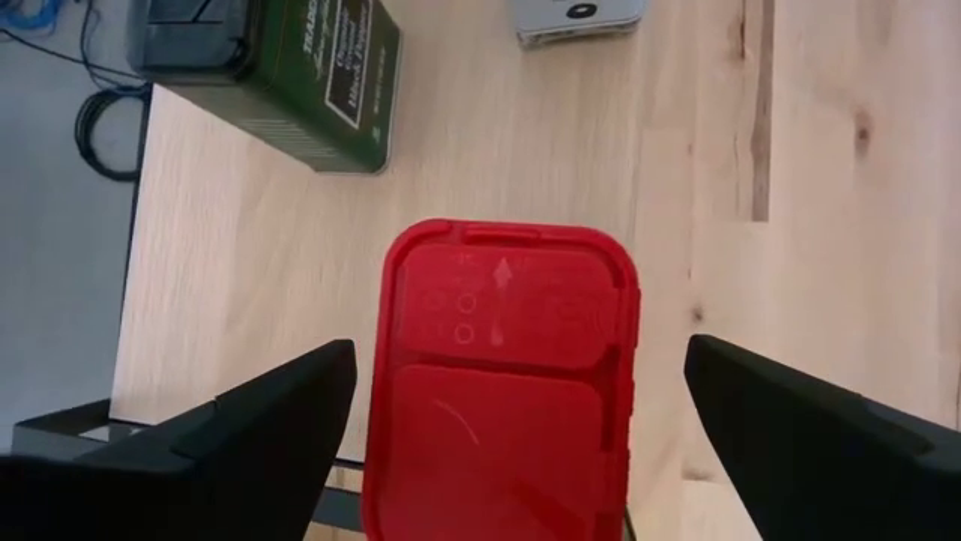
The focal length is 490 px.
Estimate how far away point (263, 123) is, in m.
0.128
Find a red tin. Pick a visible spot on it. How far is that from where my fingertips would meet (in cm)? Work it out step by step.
Where the fingertips would meet: pixel (529, 360), depth ≈ 11.0 cm
Red tin: pixel (508, 376), depth ≈ 8.5 cm
Forward = object depth − fingertip depth = 8.5 − 11.0 = -2.5 cm
Right of the fingertips ≈ -0.6 cm
Down from the fingertips ≈ -0.1 cm
Distance = √(forward² + right² + down²) = √((-2.5)² + (-0.6)² + (-0.1)²) = 2.6 cm
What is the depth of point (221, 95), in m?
0.112
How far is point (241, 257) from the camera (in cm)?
18.6
